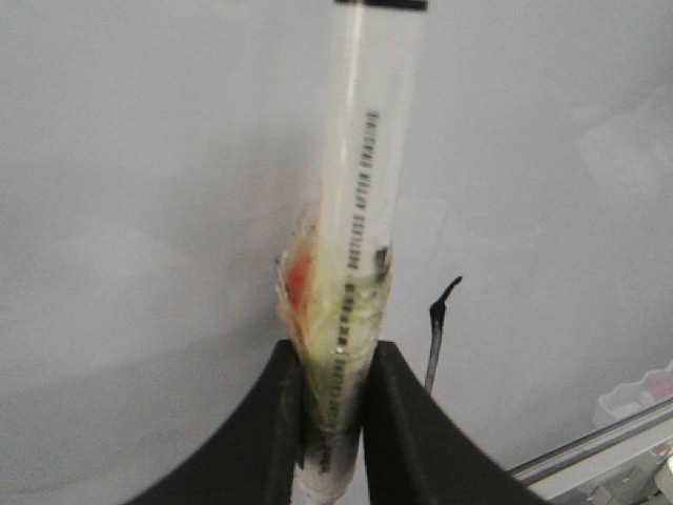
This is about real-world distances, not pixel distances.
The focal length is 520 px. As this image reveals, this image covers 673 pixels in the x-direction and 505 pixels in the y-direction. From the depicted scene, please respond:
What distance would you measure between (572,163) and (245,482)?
149mm

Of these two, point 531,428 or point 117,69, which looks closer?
point 117,69

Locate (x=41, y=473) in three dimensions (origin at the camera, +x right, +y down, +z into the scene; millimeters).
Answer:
(-81, 67, 144)

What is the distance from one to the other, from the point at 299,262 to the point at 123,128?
0.045 meters

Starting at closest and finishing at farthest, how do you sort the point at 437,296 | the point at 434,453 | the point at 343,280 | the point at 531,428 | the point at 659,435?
the point at 434,453
the point at 343,280
the point at 437,296
the point at 531,428
the point at 659,435

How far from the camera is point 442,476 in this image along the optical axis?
0.068 metres

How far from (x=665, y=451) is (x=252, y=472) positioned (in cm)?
48.9

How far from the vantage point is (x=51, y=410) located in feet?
0.441

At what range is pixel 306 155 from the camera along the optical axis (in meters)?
0.127

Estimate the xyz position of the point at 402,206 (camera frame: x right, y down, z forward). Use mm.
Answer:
(19, -7, 150)

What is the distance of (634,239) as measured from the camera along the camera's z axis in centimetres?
21.4

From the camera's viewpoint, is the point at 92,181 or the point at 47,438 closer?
the point at 92,181

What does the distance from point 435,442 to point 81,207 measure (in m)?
0.085

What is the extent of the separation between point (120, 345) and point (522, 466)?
0.246m

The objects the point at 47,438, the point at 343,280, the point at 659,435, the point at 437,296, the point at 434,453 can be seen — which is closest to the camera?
the point at 434,453

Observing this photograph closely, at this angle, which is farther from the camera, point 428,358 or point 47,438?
point 428,358

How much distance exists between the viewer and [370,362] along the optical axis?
3.99 inches

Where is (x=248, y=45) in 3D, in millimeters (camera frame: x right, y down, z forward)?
(-18, -38, 108)

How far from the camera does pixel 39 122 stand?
9.9 centimetres

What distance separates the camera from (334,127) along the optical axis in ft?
0.292

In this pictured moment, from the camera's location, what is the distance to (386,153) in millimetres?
89

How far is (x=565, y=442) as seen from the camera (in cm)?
30.2
